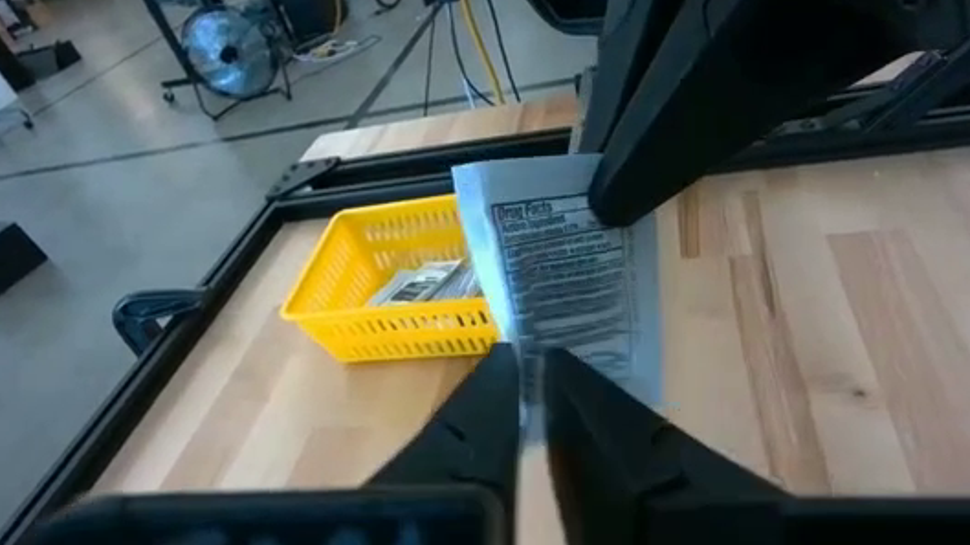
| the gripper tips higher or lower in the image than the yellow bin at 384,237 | lower |
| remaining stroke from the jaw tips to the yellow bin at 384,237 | 32.7 centimetres |
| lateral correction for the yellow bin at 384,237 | left |
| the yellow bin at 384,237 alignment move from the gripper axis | left 8.3 centimetres, down 7.5 centimetres |
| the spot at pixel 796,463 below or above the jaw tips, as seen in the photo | below |
